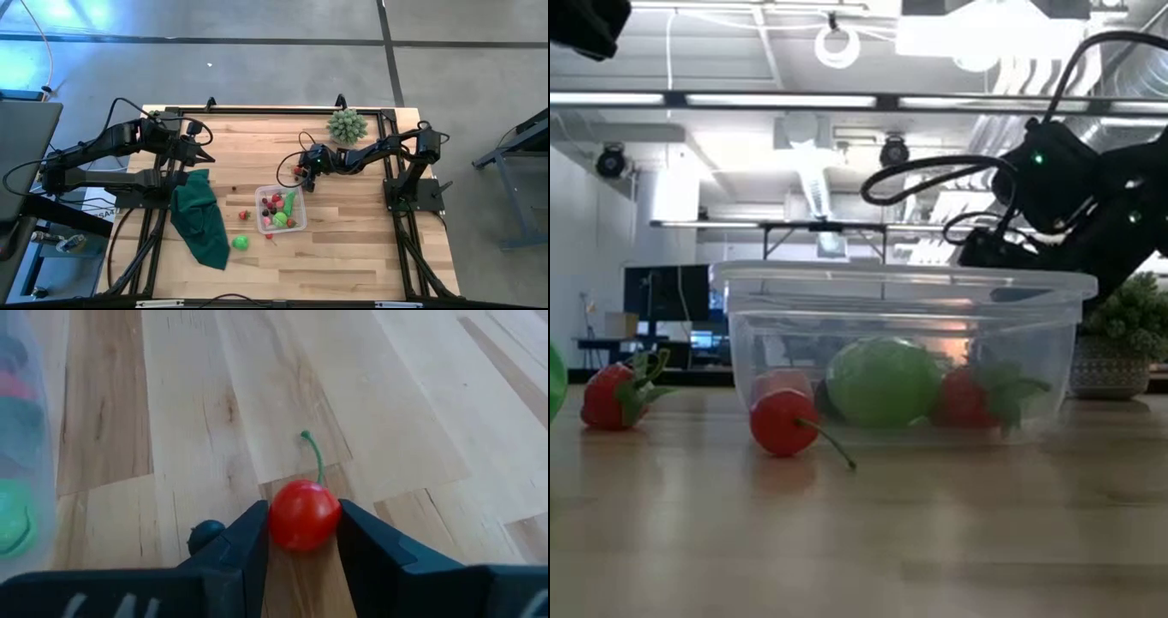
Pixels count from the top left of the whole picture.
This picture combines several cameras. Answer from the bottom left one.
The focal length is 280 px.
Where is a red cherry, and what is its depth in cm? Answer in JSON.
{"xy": [305, 515], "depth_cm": 9.3}
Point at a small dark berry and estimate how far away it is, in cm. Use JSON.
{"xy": [204, 534], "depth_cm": 10.2}
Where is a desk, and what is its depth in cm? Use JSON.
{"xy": [411, 412], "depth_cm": 13.4}
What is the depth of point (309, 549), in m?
0.10
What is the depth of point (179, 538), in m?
0.11
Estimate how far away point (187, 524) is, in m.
0.12
